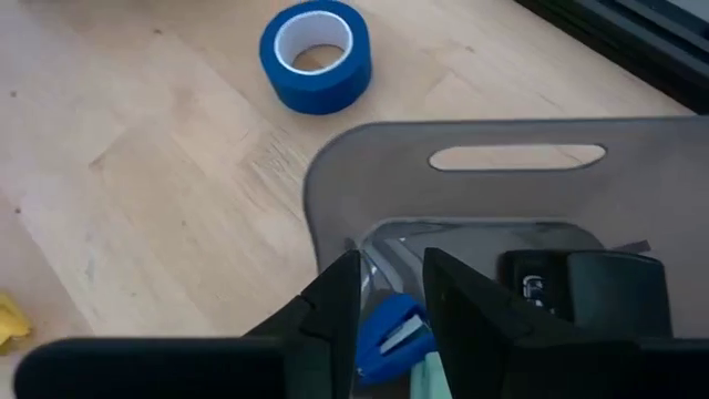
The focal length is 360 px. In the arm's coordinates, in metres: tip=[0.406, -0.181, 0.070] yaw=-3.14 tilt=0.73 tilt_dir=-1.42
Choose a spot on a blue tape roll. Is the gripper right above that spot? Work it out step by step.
Blue tape roll: at (316, 54)
Spot straight below the gripper: (395, 290)
Gap right in the image ≈ -0.042 m
Gap up in the image ≈ 0.138 m
Image right, in the arm's axes = (cos(yaw), sin(yaw)) = (cos(-3.14), sin(-3.14)) = (-1.000, -0.002)
Image up, in the arm's axes = (-sin(yaw), cos(yaw)) = (0.002, -1.000)
Move = gap right * image right + gap up * image up = -0.042 * (-1.000, -0.002) + 0.138 * (0.002, -1.000) = (0.042, -0.138) m
Target = tip + move = (0.406, -0.181) + (0.042, -0.138) = (0.448, -0.319) m
Distance to move = sqrt(0.042^2 + (-0.138)^2) = 0.144 m
Lined up (within 0.02 m)? 0.144 >= 0.02, so no
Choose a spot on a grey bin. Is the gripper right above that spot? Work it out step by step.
Grey bin: at (500, 190)
Spot straight below the gripper: (395, 290)
Gap right in the image ≈ 0.043 m
Gap up in the image ≈ 0.033 m
Image right, in the arm's axes = (cos(yaw), sin(yaw)) = (cos(-3.14), sin(-3.14)) = (-1.000, -0.002)
Image up, in the arm's axes = (-sin(yaw), cos(yaw)) = (0.002, -1.000)
Move = gap right * image right + gap up * image up = 0.043 * (-1.000, -0.002) + 0.033 * (0.002, -1.000) = (-0.043, -0.033) m
Target = tip + move = (0.406, -0.181) + (-0.043, -0.033) = (0.363, -0.214) m
Distance to move = sqrt((-0.043)^2 + (-0.033)^2) = 0.054 m
Lined up (within 0.02 m)? 0.054 >= 0.02, so no
